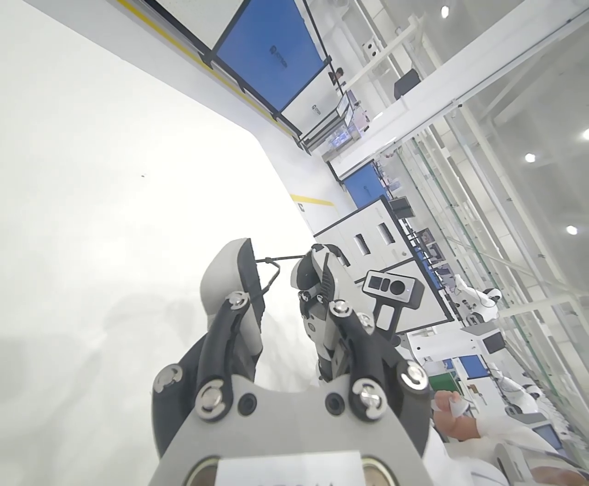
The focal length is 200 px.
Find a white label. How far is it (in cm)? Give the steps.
Position in the image: (326, 468)
Edge pixels: (217, 468), (361, 468)
Size in pixels = 361 - 217 = 144 px
Physical size: about 3.2 cm
Depth = focal length * physical size / size in pixels = 200 * 3.2 / 144 = 4.4 cm
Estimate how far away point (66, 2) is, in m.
1.092
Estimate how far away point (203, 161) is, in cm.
35.8
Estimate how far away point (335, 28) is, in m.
3.256
